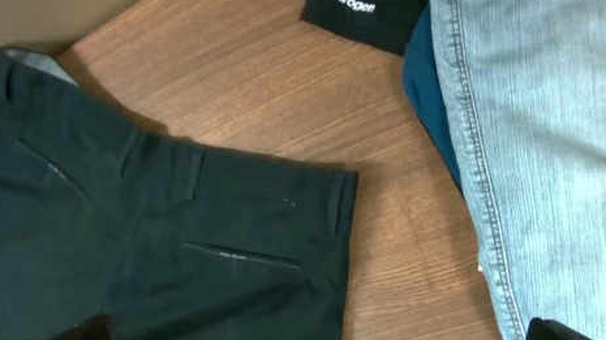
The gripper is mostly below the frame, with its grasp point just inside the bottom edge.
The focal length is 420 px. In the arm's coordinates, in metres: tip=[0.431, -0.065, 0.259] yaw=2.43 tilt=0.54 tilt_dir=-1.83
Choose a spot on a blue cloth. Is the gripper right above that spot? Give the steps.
Blue cloth: at (420, 78)
Going straight down, the gripper lands at: (414, 240)
Offset right in the picture ≈ 0.007 m
Offset up in the picture ≈ 0.129 m
Picture right, in the arm's axes = (cos(yaw), sin(yaw)) = (cos(2.43), sin(2.43)) = (-0.757, 0.653)
Picture up, in the arm's axes = (-sin(yaw), cos(yaw)) = (-0.653, -0.757)
Move = offset right × picture right + offset up × picture up = 0.007 × (-0.757, 0.653) + 0.129 × (-0.653, -0.757) = (-0.090, -0.093) m
Target = tip + move = (0.431, -0.065) + (-0.090, -0.093) = (0.341, -0.158) m
Length of the move = √((-0.090)² + (-0.093)²) = 0.129 m
Lined up (within 0.02 m)? 0.129 ≥ 0.02, so no
